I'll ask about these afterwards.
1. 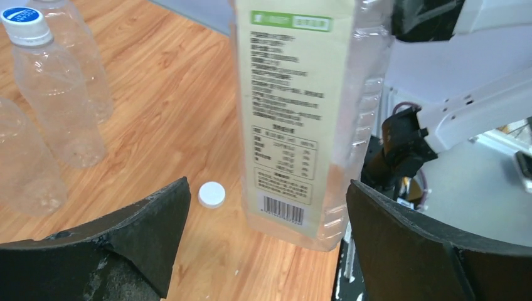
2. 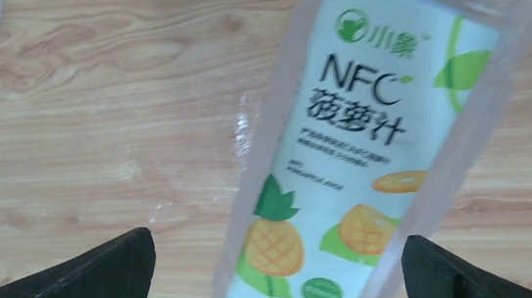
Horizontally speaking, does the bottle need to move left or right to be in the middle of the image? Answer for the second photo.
left
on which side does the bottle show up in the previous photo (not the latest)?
left
